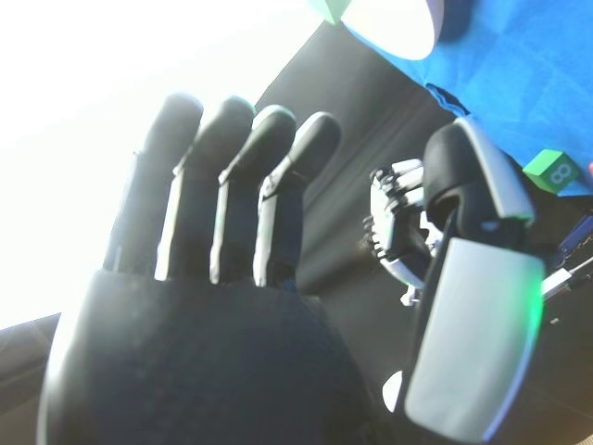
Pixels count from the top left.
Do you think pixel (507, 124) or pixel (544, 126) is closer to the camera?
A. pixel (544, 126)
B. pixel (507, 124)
A
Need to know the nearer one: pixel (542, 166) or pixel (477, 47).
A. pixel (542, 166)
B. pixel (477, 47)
B
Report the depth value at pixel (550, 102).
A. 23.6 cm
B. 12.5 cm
A
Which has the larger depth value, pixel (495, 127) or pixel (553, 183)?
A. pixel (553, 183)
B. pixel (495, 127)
B
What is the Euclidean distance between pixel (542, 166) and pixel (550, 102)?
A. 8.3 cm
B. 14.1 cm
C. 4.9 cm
A
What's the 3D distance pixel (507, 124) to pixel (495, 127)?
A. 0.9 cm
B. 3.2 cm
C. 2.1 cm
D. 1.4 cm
B
